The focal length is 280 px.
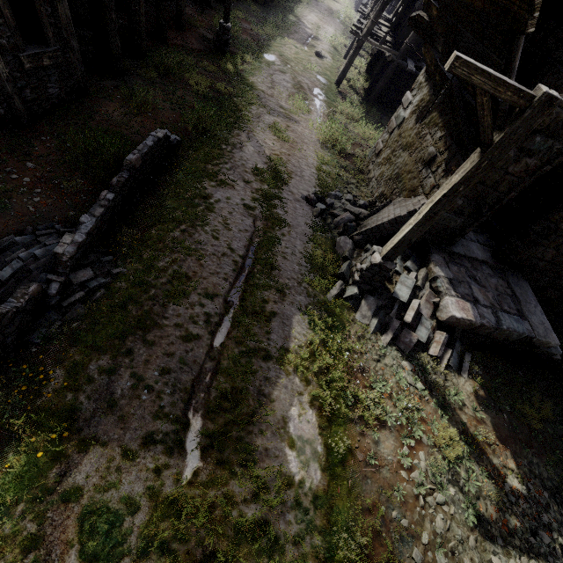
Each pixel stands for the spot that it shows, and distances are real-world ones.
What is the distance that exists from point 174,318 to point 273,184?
5471 millimetres

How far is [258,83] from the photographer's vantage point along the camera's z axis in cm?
1366

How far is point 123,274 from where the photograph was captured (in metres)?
5.26

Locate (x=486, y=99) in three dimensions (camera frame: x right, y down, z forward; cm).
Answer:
(281, -250, 387)

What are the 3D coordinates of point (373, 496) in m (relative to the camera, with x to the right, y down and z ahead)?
(1.45, 3.39, 4.43)

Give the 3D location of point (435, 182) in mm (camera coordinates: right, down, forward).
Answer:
(4135, -2666, 7582)

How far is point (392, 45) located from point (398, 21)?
4.36 meters

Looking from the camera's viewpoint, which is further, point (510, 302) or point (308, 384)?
point (510, 302)

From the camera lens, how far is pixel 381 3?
49.7 ft

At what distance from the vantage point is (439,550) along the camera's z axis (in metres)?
4.25

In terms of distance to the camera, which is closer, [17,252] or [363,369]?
[17,252]

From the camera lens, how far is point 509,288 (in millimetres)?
7965

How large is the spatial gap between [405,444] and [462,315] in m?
3.26

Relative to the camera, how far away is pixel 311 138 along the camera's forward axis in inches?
470

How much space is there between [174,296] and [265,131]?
8441mm

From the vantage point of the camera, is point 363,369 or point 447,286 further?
point 447,286

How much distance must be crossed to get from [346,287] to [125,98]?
29.8ft

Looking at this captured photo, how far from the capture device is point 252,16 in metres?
20.4

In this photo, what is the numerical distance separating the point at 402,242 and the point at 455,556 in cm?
528

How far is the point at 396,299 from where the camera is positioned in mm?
6949

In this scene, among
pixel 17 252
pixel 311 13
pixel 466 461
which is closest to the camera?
pixel 17 252

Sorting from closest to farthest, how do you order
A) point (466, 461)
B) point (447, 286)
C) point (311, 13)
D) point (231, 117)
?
point (466, 461) < point (447, 286) < point (231, 117) < point (311, 13)

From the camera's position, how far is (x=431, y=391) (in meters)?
6.12
